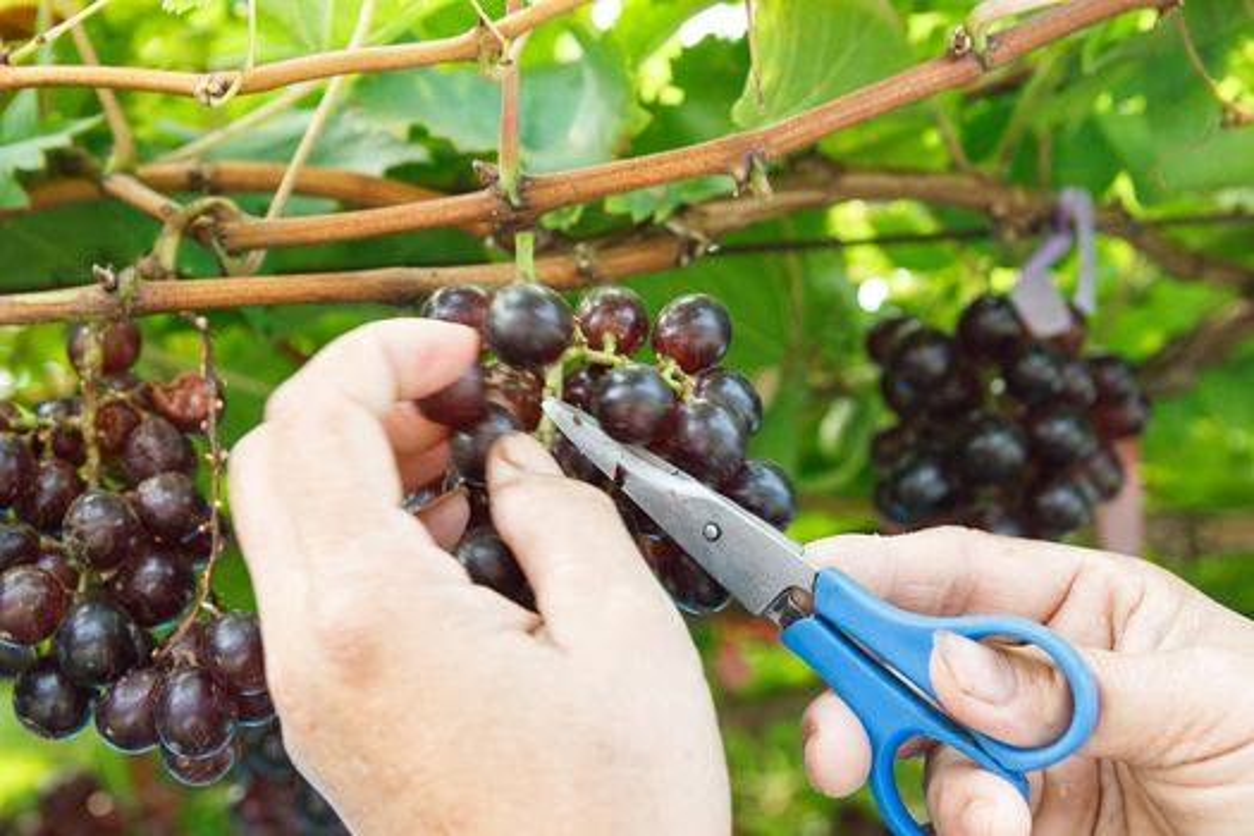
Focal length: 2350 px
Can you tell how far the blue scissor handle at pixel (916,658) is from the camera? Roughly 21.1 inches
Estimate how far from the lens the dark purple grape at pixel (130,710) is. Roughly 22.8 inches
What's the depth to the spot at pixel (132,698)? Roughly 22.8 inches
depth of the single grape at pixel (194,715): Roughly 22.3 inches
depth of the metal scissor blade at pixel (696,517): Roughly 21.6 inches
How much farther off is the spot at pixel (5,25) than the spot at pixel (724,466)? Roughly 6.1 inches
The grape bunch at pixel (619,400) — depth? Roughly 21.3 inches
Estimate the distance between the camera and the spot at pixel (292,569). Roughly 19.2 inches
